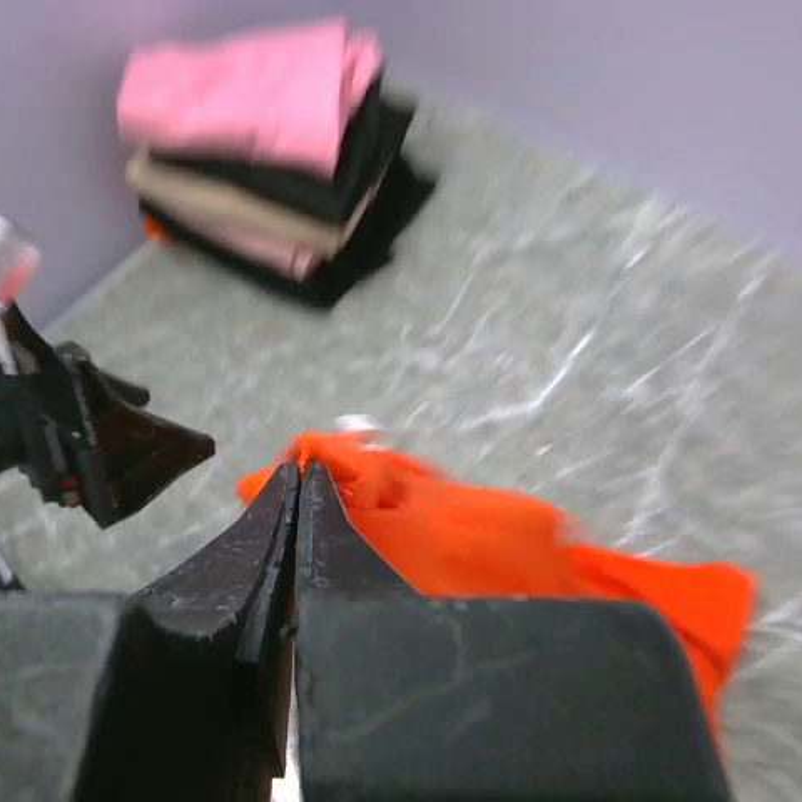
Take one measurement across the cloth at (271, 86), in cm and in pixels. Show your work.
Physical span ≈ 22.2 cm
Edge pixels: (130, 63), (359, 101)
Span in pixels = √((359 - 130)² + (101 - 63)²) = 232 px
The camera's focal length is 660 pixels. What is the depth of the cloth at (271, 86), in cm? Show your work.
Depth = focal length · physical span / span in pixels = 660 · 22.2 / 232 = 63.2 cm
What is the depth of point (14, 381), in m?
0.32
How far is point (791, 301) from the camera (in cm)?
57.1
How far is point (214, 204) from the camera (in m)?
0.66
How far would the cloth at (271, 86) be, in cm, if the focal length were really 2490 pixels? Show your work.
Depth = focal length · physical span / span in pixels = 2490 · 22.2 / 232 = 238.3 cm
